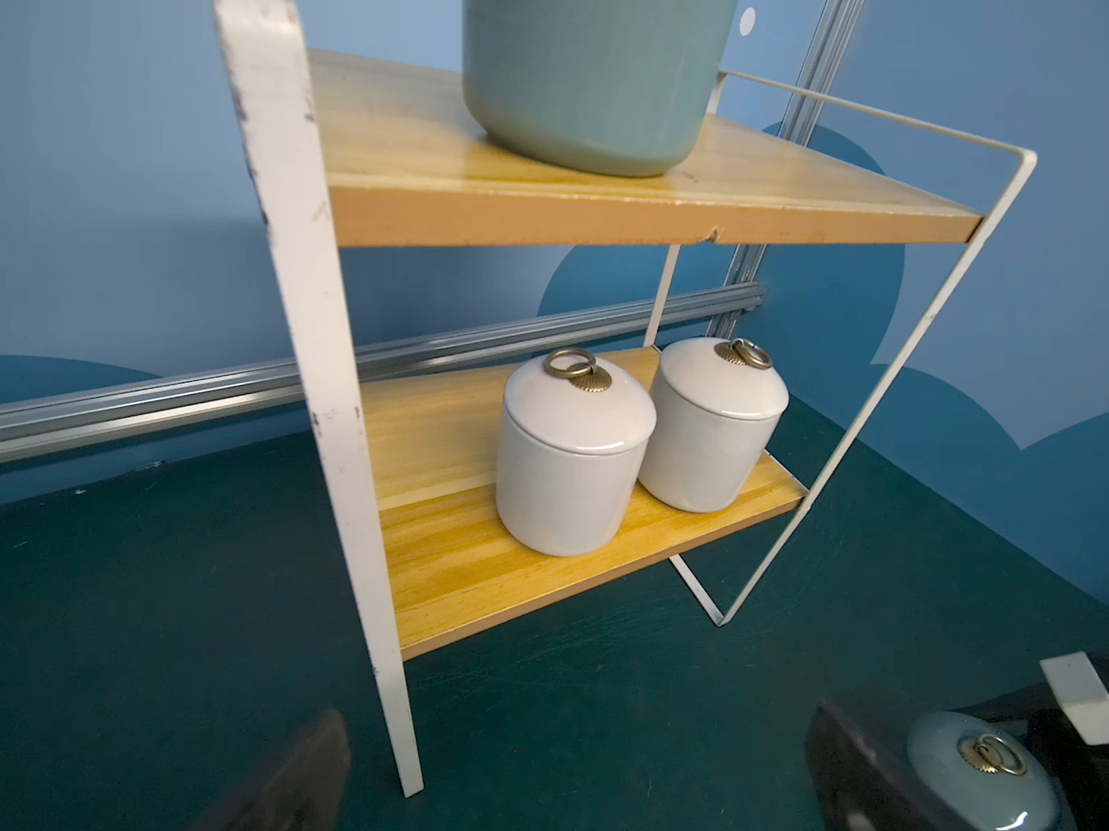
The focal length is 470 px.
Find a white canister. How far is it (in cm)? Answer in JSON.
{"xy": [577, 413], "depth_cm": 20.2}
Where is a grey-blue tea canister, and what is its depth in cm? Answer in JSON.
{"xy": [590, 79], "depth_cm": 11.1}
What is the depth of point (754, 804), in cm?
31.9
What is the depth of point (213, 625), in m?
0.335
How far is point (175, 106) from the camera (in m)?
0.329
